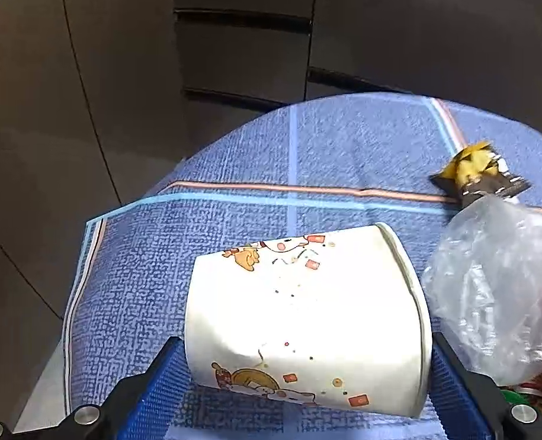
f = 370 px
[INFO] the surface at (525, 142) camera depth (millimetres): 334
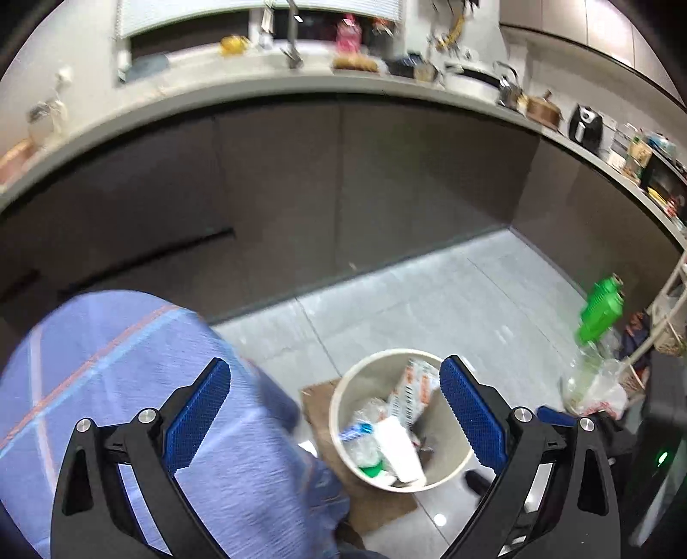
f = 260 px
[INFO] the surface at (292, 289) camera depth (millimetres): 999
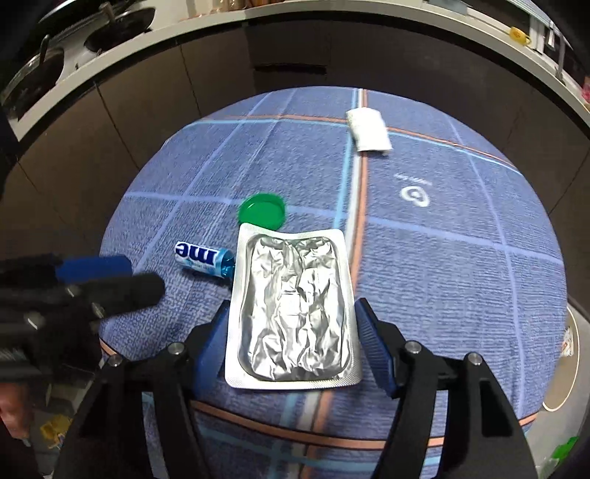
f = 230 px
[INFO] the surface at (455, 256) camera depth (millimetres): 147
